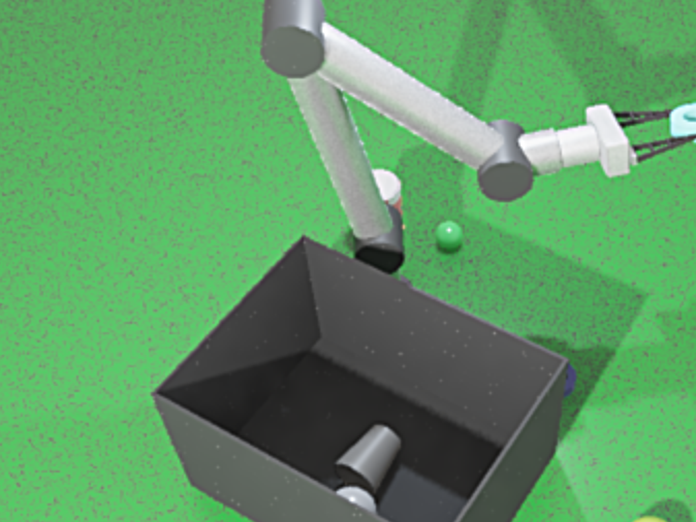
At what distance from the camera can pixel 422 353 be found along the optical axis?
1417 millimetres

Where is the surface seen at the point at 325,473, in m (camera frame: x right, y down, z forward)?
(-0.031, 0.290, 1.401)

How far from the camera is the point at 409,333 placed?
1400mm

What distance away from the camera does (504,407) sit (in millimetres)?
1382

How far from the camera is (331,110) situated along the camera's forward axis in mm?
1276

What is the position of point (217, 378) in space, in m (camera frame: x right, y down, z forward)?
(-0.166, 0.153, 1.356)

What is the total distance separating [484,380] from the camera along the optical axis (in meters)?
1.37

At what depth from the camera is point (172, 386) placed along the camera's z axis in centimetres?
127.6

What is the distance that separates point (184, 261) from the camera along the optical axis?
1.69 metres

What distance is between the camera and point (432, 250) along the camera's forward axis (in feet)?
5.45

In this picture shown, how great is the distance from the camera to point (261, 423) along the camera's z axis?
1.47 m

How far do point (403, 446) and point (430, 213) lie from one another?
45.3 centimetres

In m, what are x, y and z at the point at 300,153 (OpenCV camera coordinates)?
(-0.078, -0.183, 1.836)
